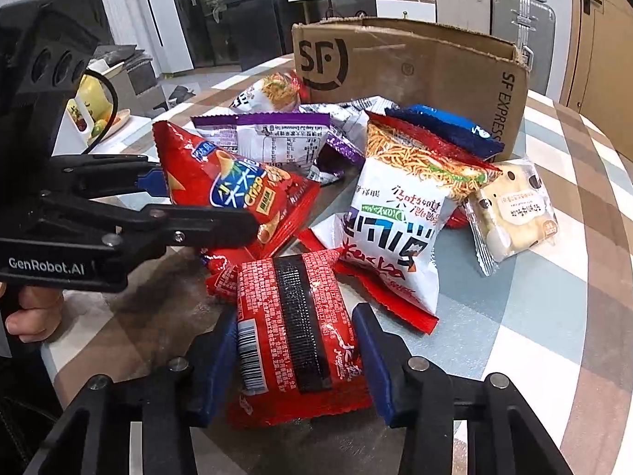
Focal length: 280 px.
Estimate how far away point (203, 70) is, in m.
2.816
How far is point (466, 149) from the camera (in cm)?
12.1
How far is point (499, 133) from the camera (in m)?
0.147
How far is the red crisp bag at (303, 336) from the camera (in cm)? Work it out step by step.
Actual span: about 4.0 cm
Edge pixels: (238, 347), (352, 328)
Span in pixels = sqrt((352 - 238)^2 + (347 - 328)^2) = 116 px
Distance from the camera = focal length * actual span / span in pixels = 280 * 4.0 / 116 = 9.7 cm
